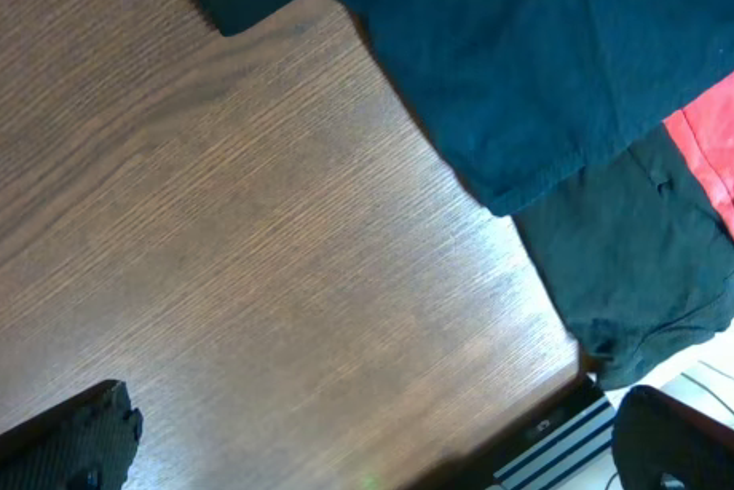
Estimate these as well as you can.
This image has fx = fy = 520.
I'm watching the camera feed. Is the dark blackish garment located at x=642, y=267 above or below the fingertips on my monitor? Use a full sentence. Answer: In the photo, the dark blackish garment located at x=642, y=267 is above the fingertips.
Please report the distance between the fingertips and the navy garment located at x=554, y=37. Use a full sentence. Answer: From the end effector fingertips to the navy garment located at x=554, y=37 it is 227mm.
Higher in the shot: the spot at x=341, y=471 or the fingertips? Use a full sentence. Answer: In the shot, the fingertips appear higher than the spot at x=341, y=471.
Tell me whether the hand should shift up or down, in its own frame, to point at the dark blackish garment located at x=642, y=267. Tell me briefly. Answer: It's down.
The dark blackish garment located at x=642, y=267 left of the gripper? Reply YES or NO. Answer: NO
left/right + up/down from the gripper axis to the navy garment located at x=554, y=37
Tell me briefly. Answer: Go 90mm right and 47mm up.
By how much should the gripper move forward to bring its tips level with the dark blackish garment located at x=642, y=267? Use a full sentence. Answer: In the gripper's forward direction, the gap from the tips to the dark blackish garment located at x=642, y=267 measures 228mm.
